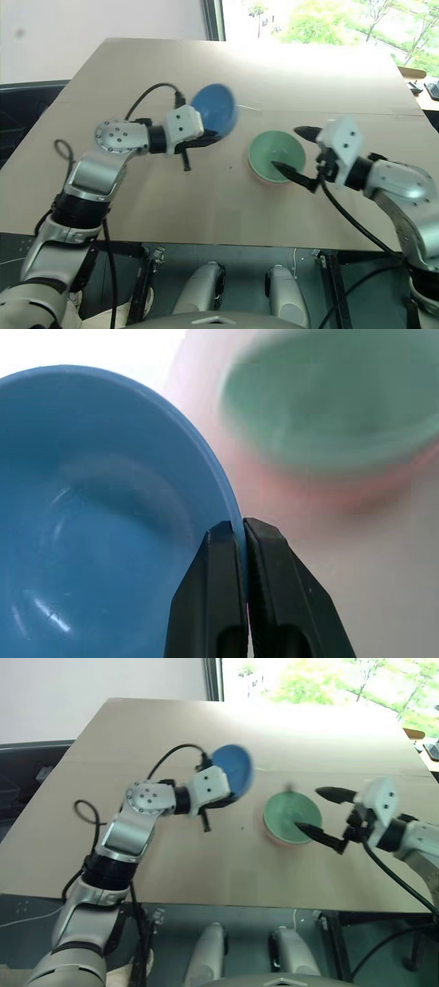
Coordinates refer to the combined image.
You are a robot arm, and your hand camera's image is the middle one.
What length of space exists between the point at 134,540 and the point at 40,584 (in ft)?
0.17

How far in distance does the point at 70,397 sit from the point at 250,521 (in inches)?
2.87

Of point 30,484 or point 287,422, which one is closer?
point 30,484

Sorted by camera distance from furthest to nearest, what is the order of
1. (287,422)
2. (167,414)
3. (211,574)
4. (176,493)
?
1. (287,422)
2. (176,493)
3. (167,414)
4. (211,574)

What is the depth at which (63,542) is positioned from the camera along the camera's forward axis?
0.448ft

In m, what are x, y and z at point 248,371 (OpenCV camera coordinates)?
(0.025, -0.106, 0.275)

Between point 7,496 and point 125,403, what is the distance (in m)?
0.08

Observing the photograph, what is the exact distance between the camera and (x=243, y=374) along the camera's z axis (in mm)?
276

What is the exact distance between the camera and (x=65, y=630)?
0.13 meters

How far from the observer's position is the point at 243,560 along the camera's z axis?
8.0 centimetres

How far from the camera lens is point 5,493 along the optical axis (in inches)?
5.24

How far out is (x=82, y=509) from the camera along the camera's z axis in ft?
0.45

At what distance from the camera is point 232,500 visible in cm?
8.5

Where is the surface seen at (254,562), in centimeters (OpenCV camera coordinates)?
(0.8, 1.6, 7.3)

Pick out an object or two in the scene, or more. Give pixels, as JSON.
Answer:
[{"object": "salmon-pink bowl", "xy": [328, 490]}]

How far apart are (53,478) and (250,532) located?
0.10 m

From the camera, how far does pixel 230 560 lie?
70 millimetres

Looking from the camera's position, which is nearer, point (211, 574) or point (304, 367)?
point (211, 574)
